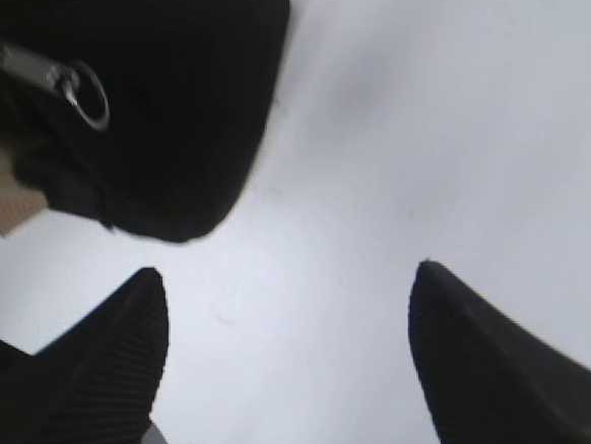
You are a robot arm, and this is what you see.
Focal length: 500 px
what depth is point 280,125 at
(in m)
About 0.321m.

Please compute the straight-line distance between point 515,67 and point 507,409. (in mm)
282mm

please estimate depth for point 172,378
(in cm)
Roughly 36.3cm from the viewpoint.

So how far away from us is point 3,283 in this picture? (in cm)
Depth: 35.2cm.

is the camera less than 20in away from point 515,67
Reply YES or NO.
YES

